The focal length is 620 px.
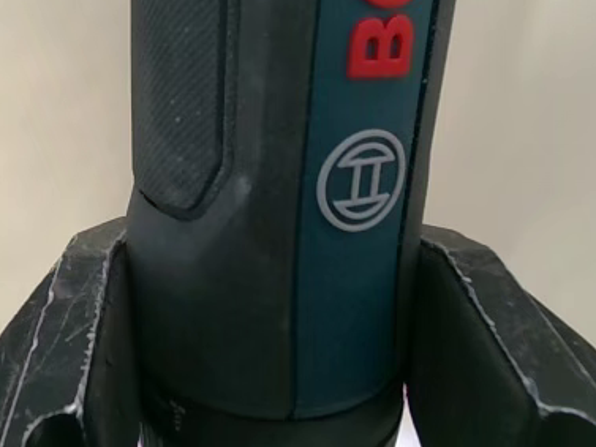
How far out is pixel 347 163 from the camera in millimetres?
64

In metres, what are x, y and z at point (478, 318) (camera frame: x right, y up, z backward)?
(0.019, -0.010, -0.070)

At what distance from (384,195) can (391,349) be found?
0.02 meters

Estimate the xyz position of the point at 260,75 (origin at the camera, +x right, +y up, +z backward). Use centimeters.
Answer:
(-0.4, 1.4, -5.9)

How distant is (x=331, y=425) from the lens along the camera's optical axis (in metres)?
0.08

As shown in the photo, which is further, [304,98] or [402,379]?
[402,379]

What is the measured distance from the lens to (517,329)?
0.226 ft

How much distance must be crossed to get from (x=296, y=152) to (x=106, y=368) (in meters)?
0.03

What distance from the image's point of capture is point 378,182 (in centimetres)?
6.7

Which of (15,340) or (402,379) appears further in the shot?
(402,379)

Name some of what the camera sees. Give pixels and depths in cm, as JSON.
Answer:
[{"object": "electric screwdriver", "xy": [291, 92], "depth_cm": 6.0}]

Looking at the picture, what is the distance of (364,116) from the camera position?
6.3cm

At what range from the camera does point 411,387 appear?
89 millimetres

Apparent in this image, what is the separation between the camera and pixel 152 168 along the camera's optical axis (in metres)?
0.07

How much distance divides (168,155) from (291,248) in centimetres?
1.7

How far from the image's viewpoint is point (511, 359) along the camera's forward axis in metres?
0.07

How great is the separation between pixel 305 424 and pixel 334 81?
0.04m
